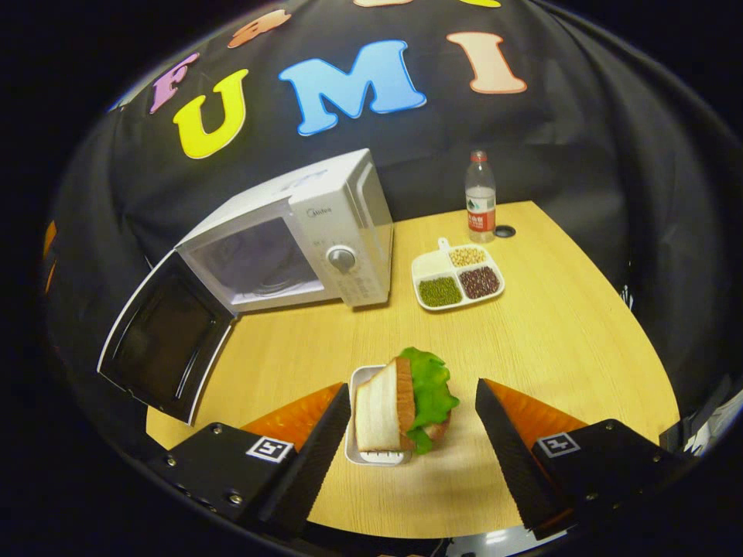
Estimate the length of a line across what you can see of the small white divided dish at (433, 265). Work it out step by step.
Actual size ~ 15.8 cm
Edges: (412, 280), (495, 262)
Apparent size = sqrt((495 - 412)**2 + (280 - 262)**2) = 85 px
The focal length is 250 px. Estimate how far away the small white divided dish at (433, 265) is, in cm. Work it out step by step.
Distance = focal length * actual size / apparent size = 250 * 15.8 / 85 = 46.5 cm
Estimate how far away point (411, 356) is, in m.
0.237
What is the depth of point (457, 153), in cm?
54.1
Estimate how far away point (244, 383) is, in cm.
36.3
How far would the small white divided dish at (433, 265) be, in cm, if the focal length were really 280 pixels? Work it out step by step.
Distance = focal length * actual size / apparent size = 280 * 15.8 / 85 = 52.0 cm
